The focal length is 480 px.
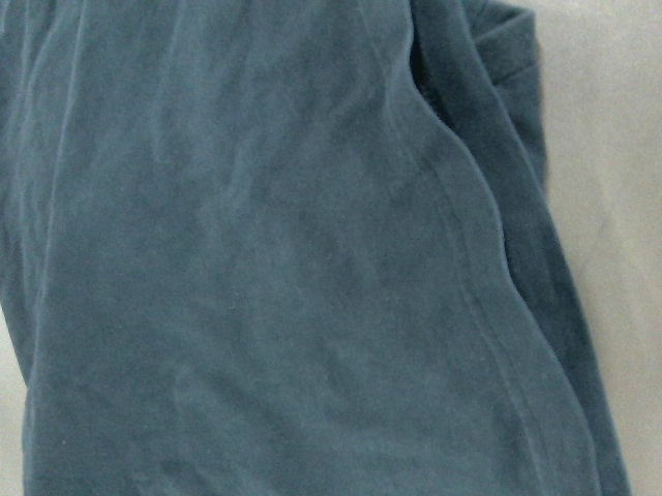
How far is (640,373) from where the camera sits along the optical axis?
14.5cm

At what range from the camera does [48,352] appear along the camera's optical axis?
0.27 metres

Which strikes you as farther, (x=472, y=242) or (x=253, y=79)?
(x=253, y=79)

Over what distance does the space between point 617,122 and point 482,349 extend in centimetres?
8.3

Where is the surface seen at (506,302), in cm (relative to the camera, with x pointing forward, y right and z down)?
(15.8, 5.7, 1.8)

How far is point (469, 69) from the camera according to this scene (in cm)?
15.3

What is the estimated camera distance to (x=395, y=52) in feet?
0.55

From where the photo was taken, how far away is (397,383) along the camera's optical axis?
0.593ft

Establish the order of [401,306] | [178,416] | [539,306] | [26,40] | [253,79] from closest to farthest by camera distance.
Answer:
[539,306], [401,306], [253,79], [178,416], [26,40]

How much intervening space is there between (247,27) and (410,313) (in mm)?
138

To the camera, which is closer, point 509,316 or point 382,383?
point 509,316

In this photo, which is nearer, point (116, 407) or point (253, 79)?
point (253, 79)

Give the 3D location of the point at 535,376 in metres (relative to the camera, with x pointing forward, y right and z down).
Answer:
(0.156, 0.066, 0.043)

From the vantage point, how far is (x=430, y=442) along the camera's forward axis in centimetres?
17.6

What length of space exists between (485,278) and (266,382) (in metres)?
0.11

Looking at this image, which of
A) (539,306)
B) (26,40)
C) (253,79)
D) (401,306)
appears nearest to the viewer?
(539,306)

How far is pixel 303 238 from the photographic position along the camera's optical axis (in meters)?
0.20

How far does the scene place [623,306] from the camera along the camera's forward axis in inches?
5.74

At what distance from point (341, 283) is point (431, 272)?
1.48 inches

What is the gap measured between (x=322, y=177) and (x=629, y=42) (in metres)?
0.11

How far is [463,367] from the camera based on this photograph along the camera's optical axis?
0.17 m

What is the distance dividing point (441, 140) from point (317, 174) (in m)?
0.05

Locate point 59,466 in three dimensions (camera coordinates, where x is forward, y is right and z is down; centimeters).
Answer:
(27.2, -15.6, 12.6)
